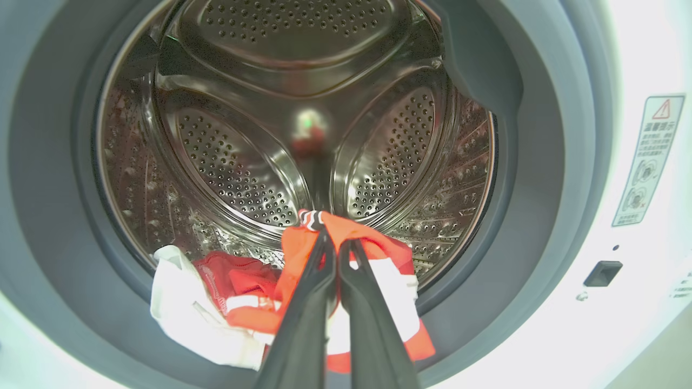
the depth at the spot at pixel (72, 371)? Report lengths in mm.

The spot at pixel (72, 371) has a depth from the camera of 174 millimeters.

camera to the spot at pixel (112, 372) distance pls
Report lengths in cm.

In camera coordinates, the spot at pixel (112, 372) has a depth of 18.3 centimeters.

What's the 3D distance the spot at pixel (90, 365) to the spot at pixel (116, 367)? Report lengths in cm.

The spot at pixel (116, 367) lies at a distance from the spot at pixel (90, 365) of about 1.6 centimeters.

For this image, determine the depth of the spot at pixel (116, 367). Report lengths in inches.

In this image, the depth of the spot at pixel (116, 367) is roughly 7.2 inches.

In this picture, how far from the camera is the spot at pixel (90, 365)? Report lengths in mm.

The range from the camera to the spot at pixel (90, 365) is 176 millimeters.

